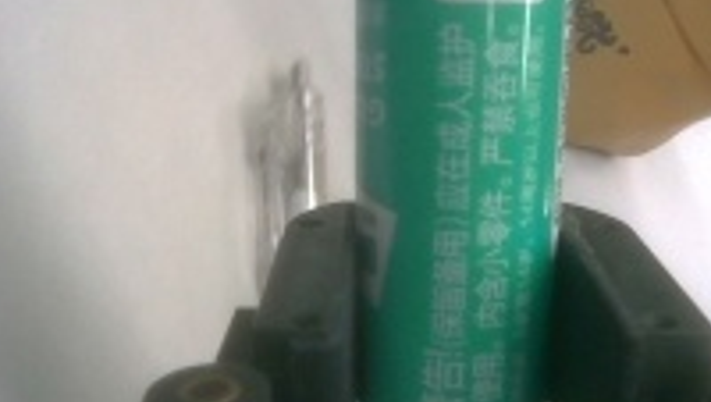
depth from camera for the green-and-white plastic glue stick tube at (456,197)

7.2 centimetres

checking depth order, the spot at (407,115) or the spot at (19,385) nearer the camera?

the spot at (407,115)

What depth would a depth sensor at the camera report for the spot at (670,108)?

26.4 centimetres

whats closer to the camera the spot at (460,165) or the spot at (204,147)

the spot at (460,165)

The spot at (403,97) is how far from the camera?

7.1 centimetres

